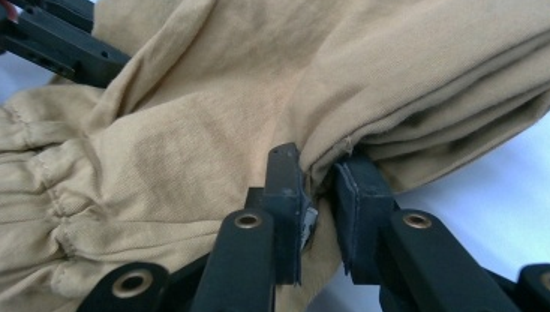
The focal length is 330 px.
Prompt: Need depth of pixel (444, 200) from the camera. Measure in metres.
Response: I'd say 0.112 m.

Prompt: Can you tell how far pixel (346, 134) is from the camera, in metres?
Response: It's about 0.080 m away.

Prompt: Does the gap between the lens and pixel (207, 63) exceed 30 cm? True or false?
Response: false

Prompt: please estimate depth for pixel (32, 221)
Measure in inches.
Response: It's about 4.5 in away.

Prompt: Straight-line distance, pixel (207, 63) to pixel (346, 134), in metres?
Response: That's roughly 0.074 m.

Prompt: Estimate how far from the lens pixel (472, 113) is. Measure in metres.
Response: Depth: 0.076 m.

